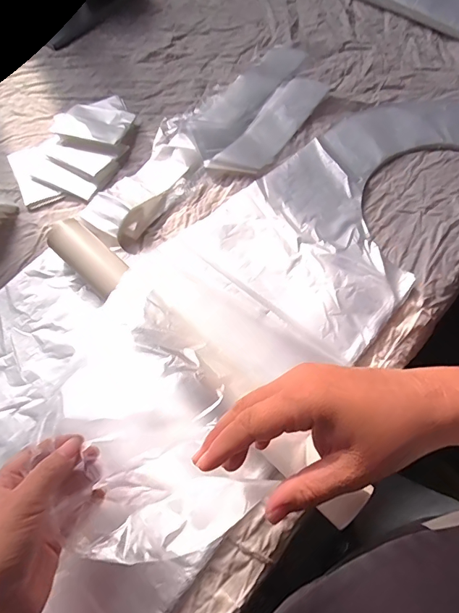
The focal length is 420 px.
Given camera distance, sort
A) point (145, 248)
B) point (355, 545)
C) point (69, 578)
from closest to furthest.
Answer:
1. point (69, 578)
2. point (355, 545)
3. point (145, 248)

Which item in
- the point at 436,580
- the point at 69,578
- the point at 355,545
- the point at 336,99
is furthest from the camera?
the point at 336,99

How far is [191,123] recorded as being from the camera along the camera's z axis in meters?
0.494

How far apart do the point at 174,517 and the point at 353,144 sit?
1.387ft

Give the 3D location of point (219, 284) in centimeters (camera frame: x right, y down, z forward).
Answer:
(-1.0, -2.2, 41.0)

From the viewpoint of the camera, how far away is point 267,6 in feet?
2.001

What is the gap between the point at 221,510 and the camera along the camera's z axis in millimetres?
264

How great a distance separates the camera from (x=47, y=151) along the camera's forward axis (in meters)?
0.495

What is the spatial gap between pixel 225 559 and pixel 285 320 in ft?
0.658

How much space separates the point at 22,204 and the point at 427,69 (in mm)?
521

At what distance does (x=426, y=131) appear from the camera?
1.574 feet

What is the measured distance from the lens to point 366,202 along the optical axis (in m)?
0.454

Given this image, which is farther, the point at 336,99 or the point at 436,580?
the point at 336,99

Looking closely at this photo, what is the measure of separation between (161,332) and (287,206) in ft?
0.683

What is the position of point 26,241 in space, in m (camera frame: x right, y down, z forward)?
(-0.218, -0.069, 0.448)

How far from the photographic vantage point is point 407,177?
1.521 feet

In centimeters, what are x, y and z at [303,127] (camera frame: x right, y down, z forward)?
(8.9, -21.3, 50.0)

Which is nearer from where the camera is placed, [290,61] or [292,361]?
[292,361]

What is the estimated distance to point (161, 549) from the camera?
0.853ft

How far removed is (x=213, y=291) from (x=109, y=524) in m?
0.213

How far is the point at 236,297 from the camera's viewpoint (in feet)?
1.323

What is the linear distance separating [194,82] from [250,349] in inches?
14.80

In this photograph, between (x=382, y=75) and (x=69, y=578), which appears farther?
(x=382, y=75)
